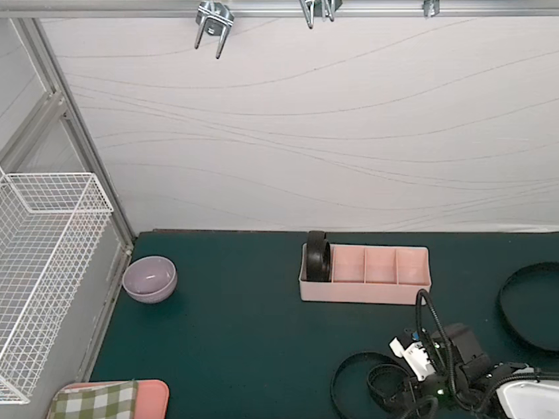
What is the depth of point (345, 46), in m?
0.907
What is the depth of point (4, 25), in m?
0.819
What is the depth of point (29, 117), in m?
0.877
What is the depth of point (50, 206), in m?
0.816
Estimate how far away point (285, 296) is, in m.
1.100
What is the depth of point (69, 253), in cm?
69.6
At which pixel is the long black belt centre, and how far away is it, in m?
(318, 256), 1.029 m
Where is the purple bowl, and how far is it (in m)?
(149, 279), 1.099 m
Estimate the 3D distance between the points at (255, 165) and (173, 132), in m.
0.188
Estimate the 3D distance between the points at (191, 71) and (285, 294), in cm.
49.1
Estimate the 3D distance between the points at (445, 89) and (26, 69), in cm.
79.0
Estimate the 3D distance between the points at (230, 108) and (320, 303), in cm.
45.9
